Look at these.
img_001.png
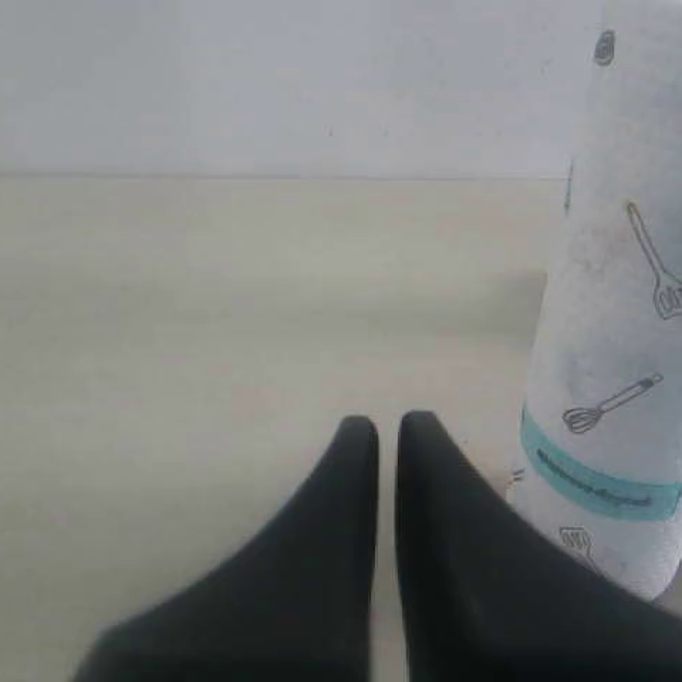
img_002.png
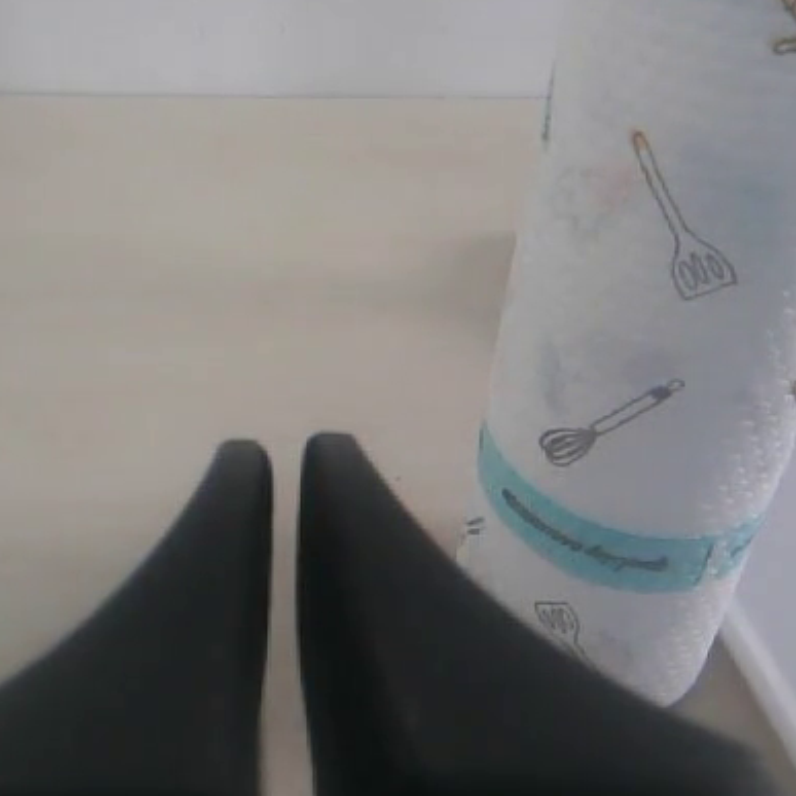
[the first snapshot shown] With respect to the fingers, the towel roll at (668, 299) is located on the right.
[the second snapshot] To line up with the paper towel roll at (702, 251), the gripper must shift right.
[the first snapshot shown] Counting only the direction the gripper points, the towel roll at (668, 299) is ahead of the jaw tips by 102 mm.
